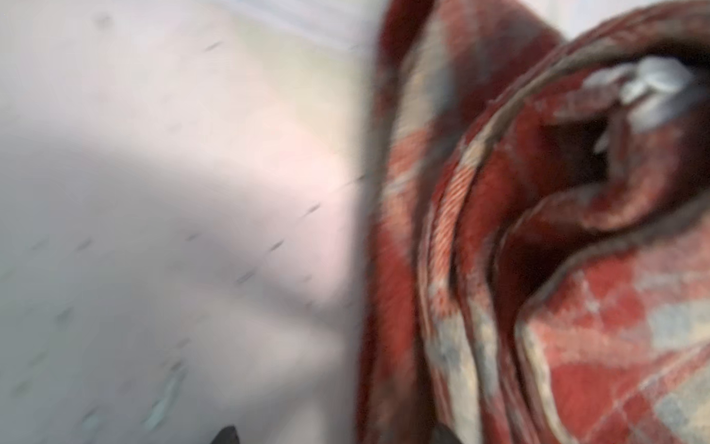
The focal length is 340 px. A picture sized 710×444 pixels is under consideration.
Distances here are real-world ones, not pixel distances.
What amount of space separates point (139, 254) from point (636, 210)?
11.5 centimetres

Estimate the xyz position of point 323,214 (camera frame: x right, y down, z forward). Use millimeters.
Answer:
(-11, -2, 118)

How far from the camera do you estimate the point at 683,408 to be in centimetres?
11.0

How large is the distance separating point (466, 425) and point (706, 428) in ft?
0.283

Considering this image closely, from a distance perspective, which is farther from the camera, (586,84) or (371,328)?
(371,328)

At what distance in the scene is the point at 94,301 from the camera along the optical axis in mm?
82

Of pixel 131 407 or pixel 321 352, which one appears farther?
pixel 321 352

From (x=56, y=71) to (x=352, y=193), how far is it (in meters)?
0.089

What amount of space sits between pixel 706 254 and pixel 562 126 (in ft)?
0.118

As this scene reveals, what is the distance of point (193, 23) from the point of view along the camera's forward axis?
10.3 centimetres

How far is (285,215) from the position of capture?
111 mm

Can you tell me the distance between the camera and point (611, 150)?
77mm

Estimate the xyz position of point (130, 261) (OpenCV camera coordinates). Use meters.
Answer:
(-0.059, 0.010, 0.087)

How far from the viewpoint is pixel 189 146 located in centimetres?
9.8

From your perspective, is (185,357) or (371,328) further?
(371,328)

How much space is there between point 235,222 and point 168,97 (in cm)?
3.8

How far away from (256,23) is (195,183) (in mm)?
55

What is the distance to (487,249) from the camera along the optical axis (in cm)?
9.6

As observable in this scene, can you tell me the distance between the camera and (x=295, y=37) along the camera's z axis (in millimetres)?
121

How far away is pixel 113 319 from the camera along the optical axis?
0.273 ft

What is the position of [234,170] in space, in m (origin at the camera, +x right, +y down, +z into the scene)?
(-0.037, -0.014, 0.104)
